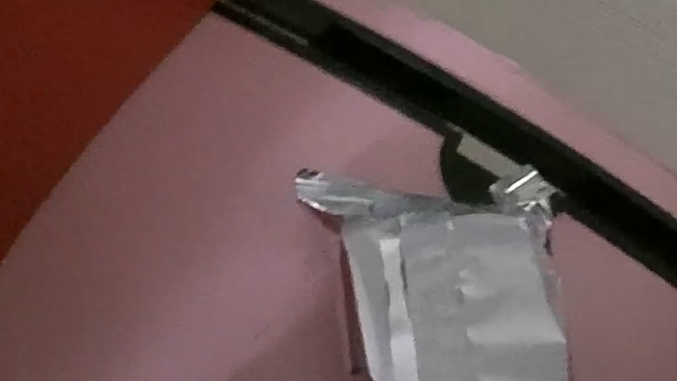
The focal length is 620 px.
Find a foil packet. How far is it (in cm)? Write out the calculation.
Pixel: (454, 320)
Opposite edges: (355, 348), (557, 313)
Size in the image = sqrt((557 - 355)^2 + (348 - 313)^2) = 205 px
Real size: about 4.9 cm
Depth = focal length * real size / size in the image = 620 * 4.9 / 205 = 14.8 cm
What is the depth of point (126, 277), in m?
0.157
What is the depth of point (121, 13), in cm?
14.6
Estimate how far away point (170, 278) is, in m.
0.159
